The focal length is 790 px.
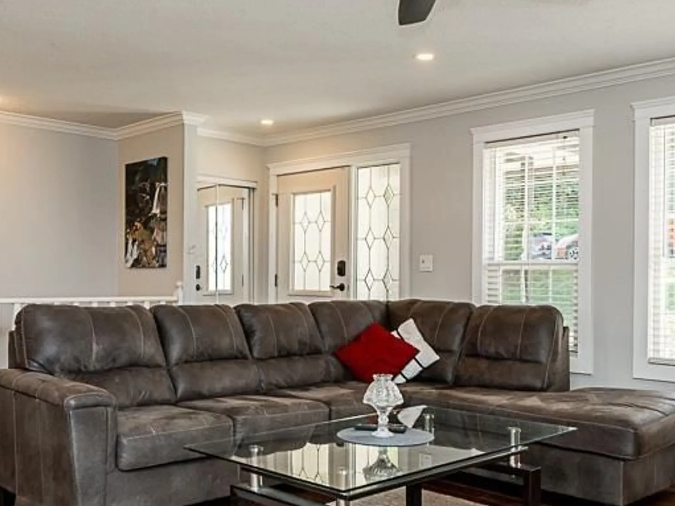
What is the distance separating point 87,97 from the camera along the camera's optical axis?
5.95 metres

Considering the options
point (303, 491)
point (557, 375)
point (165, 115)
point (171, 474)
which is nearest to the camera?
point (303, 491)

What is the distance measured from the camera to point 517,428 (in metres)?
3.57

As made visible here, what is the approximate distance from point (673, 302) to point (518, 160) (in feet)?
4.90

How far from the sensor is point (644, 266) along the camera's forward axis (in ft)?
16.4

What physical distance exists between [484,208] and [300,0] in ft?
8.30

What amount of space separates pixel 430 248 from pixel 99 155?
3.19m

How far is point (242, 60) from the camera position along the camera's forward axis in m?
4.94

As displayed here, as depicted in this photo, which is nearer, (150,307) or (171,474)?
(171,474)

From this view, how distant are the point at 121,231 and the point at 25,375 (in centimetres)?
359

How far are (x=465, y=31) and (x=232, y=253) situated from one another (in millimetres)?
3813

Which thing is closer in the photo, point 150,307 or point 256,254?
point 150,307

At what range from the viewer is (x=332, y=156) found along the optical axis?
6.97 m

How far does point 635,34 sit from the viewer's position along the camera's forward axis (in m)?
4.39

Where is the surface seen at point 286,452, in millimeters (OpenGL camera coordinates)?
(-203, -793, -3112)

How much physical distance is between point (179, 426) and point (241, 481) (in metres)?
0.58

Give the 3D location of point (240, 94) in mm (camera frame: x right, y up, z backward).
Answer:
(-712, 1155, -5824)

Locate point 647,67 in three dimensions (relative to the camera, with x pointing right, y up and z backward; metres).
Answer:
(1.91, 1.14, -4.98)

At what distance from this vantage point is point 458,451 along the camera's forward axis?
10.2 feet

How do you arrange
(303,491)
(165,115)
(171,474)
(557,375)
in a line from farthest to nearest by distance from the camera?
(165,115)
(557,375)
(171,474)
(303,491)

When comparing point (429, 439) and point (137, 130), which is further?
point (137, 130)

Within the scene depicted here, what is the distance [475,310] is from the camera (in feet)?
17.3

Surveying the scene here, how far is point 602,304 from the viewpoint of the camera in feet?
17.1
